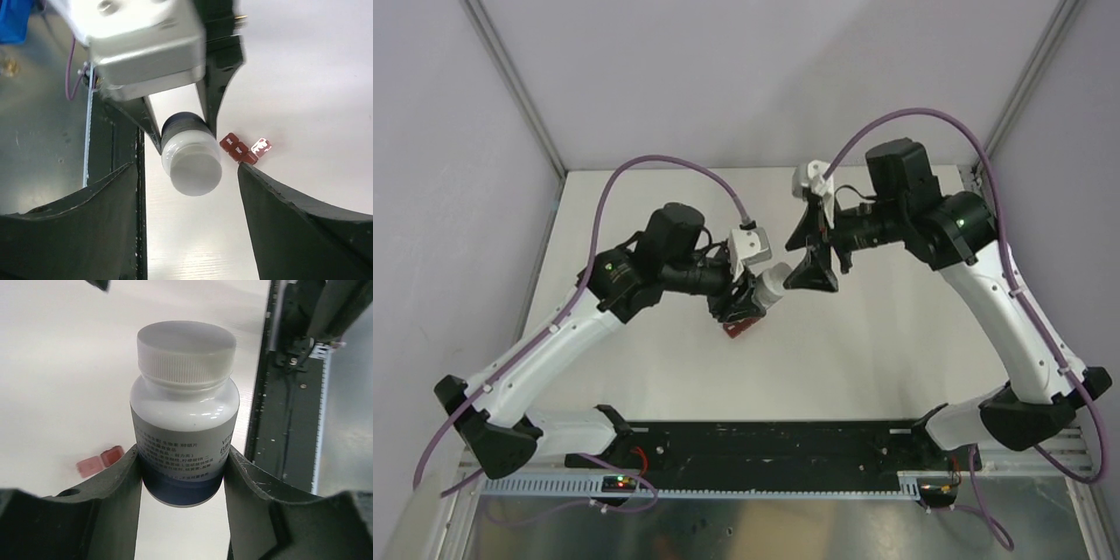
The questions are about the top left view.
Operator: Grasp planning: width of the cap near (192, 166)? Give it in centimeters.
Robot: 3.8 cm
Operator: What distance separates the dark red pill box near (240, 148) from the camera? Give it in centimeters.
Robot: 49.9 cm
